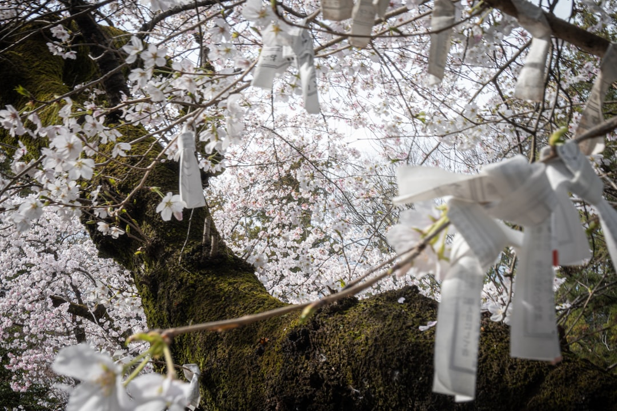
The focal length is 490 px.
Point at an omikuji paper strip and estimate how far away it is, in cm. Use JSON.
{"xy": [189, 171], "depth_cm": 48.8}
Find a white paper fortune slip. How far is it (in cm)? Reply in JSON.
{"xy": [481, 250], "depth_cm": 22.5}
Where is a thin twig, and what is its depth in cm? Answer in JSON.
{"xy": [296, 308], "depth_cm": 23.0}
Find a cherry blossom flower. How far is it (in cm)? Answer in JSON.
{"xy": [415, 234], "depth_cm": 24.8}
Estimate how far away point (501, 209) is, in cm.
23.0
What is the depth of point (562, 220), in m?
0.24
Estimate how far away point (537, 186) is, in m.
0.22
